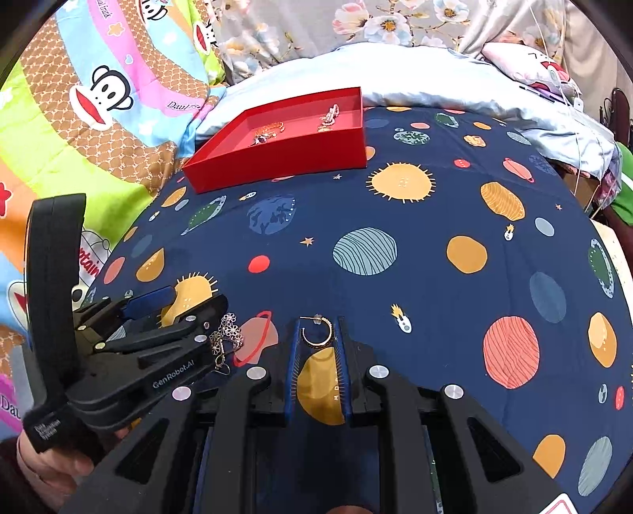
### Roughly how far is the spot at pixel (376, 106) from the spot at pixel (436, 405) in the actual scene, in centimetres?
~48.5 cm

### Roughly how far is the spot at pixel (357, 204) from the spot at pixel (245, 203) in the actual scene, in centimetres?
~12.7 cm

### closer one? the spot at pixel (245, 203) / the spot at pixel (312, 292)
The spot at pixel (312, 292)

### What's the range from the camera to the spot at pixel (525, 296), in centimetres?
~12.8 cm

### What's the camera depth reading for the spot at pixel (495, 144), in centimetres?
~25.4 cm

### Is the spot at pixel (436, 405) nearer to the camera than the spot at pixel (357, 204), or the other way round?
The spot at pixel (436, 405)

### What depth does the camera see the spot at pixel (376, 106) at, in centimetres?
~38.9 cm

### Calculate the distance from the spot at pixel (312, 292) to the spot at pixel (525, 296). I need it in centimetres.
~16.0 cm

